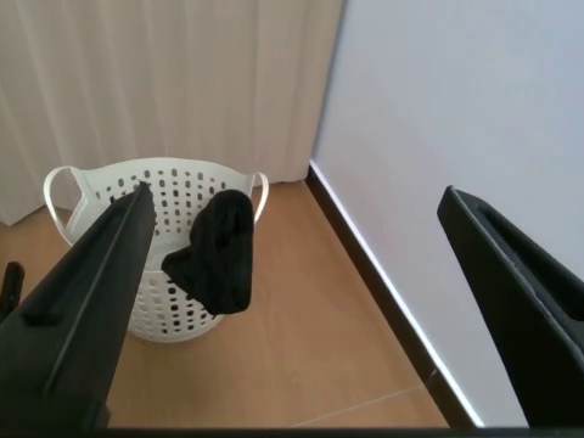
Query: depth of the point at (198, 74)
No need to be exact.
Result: About 1.07 m.
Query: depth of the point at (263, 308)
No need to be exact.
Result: About 1.09 m.
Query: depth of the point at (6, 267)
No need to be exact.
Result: About 1.04 m.
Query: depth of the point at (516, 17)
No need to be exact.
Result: About 0.63 m.
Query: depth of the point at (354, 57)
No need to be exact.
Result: About 1.07 m.
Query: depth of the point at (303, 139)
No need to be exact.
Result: About 1.35 m.
